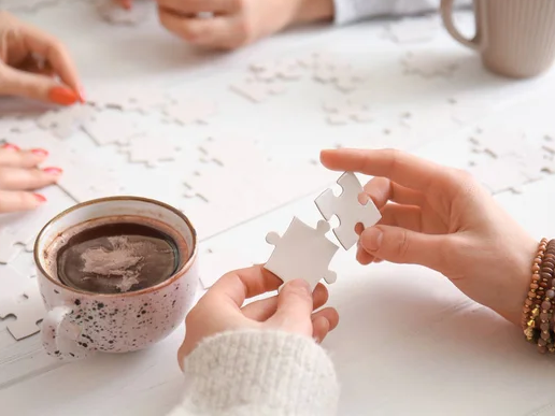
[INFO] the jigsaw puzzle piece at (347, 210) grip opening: 4.1 centimetres.
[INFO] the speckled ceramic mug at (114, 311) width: 9.1 centimetres.
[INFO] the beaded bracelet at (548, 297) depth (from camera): 62.0 centimetres.
